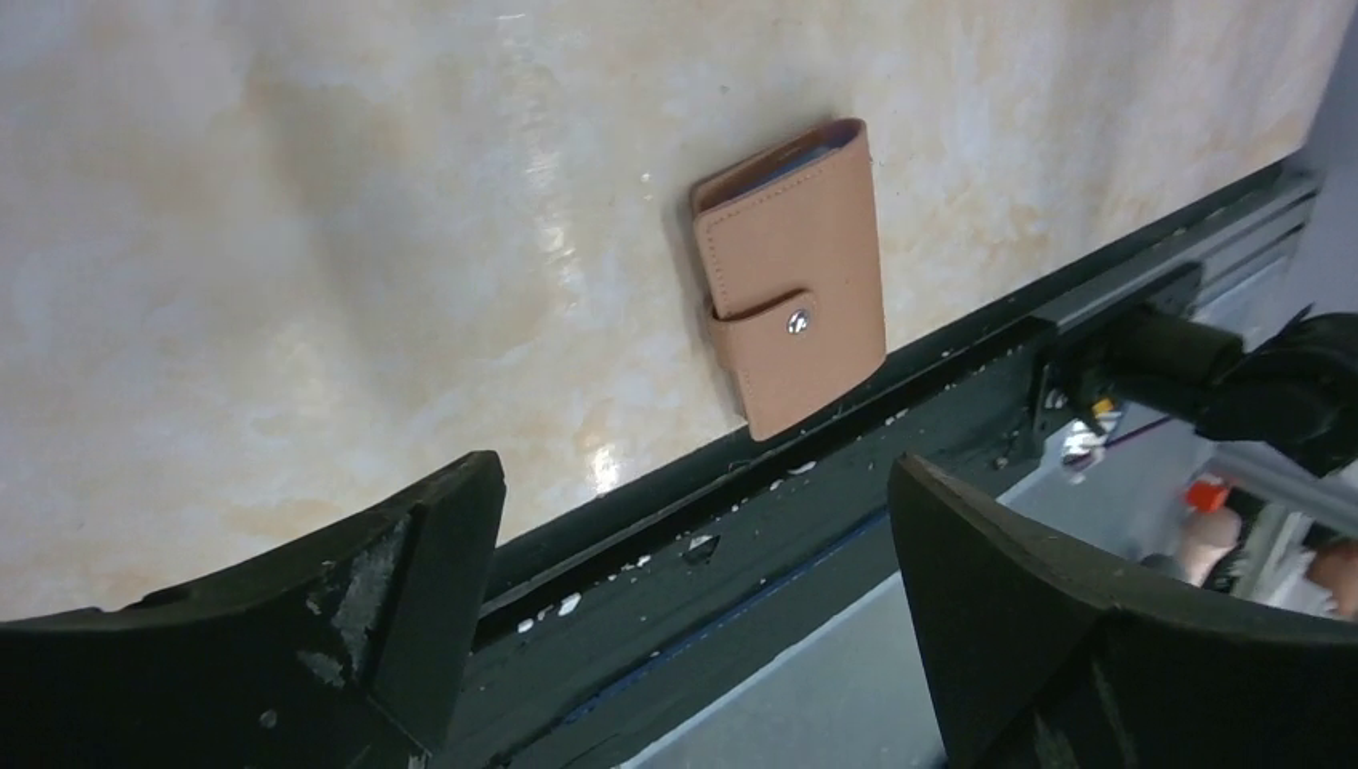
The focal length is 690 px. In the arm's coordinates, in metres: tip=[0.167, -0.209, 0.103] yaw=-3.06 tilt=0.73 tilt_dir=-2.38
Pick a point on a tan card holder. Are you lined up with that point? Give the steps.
Tan card holder: at (785, 209)
Going straight down, the gripper lands at: (522, 342)
Gap right in the picture ≈ 0.089 m
Gap up in the picture ≈ 0.035 m
Picture right, in the arm's axes = (cos(yaw), sin(yaw)) = (cos(-3.06), sin(-3.06)) = (-0.997, -0.082)
Picture up, in the arm's axes = (-sin(yaw), cos(yaw)) = (0.082, -0.997)
Move = gap right · picture right + gap up · picture up = 0.089 · (-0.997, -0.082) + 0.035 · (0.082, -0.997) = (-0.086, -0.042) m
Goal = tip + move = (0.167, -0.209) + (-0.086, -0.042) = (0.081, -0.251) m
Length of the move = √((-0.086)² + (-0.042)²) = 0.096 m
Lined up (within 0.02 m)? 0.096 ≥ 0.02, so no
